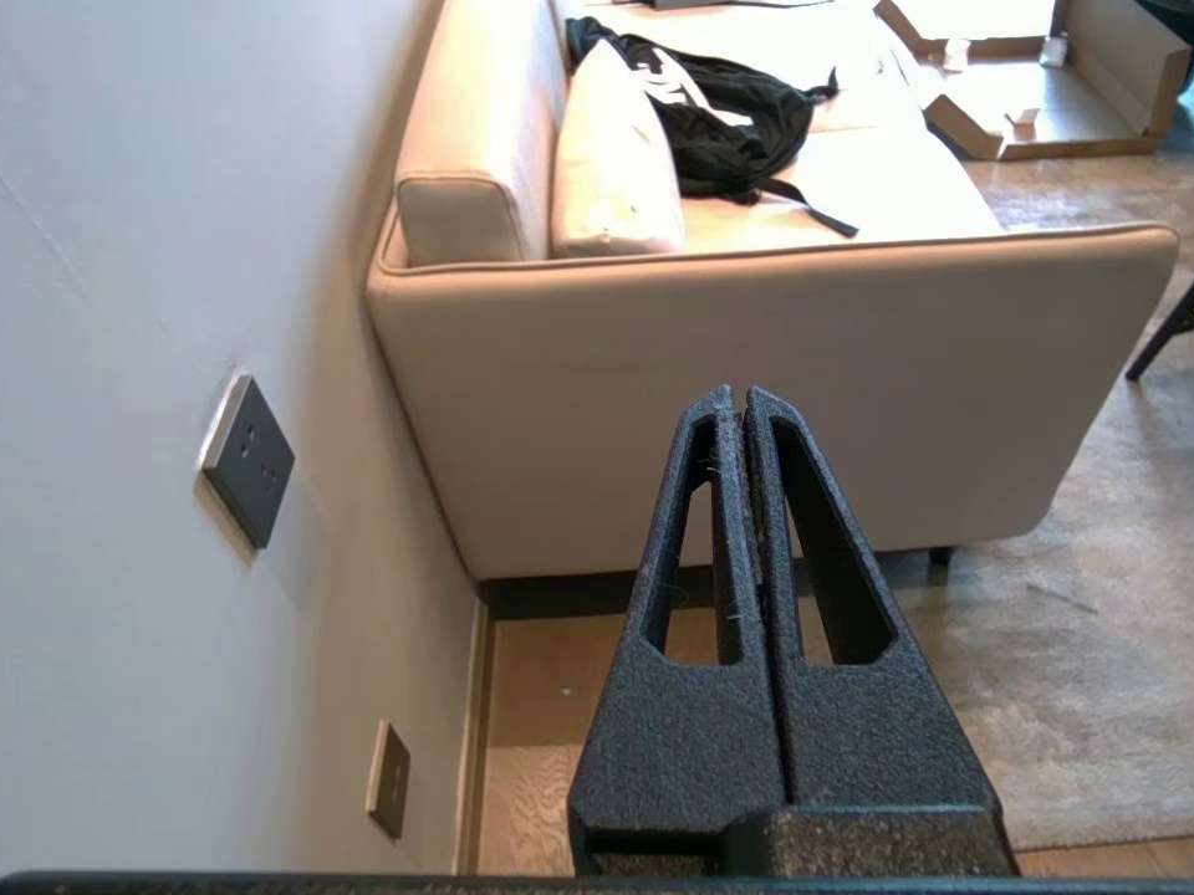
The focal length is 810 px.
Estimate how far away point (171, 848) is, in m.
0.420
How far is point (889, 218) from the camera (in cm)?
129.9
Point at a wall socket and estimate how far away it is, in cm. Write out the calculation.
Position in the image: (389, 756)
Edge pixels: (382, 829), (393, 729)
Size in pixels = sqrt((393 - 382)^2 + (829 - 729)^2) = 101 px
Physical size: about 9.0 cm
Distance = focal length * physical size / size in pixels = 810 * 9.0 / 101 = 72.2 cm
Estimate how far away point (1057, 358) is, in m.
0.927
